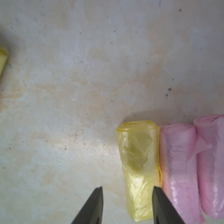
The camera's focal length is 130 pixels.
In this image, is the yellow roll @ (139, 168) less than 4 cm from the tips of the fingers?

Yes.

